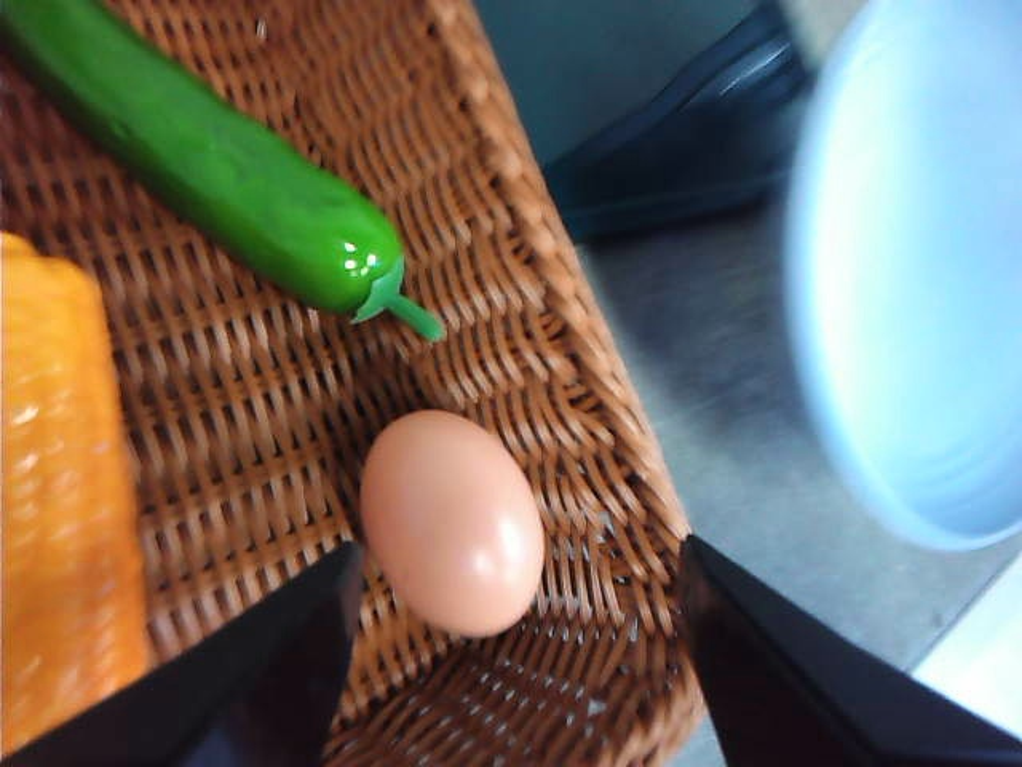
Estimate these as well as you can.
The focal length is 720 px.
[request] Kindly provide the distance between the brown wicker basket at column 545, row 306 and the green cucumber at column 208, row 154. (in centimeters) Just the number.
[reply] 9.1
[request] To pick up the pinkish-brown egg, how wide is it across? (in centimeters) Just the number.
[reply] 4.2
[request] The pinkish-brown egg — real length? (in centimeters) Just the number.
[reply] 6.0
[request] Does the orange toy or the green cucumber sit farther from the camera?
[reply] green cucumber
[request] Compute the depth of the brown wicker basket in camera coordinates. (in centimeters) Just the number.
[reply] 19.8
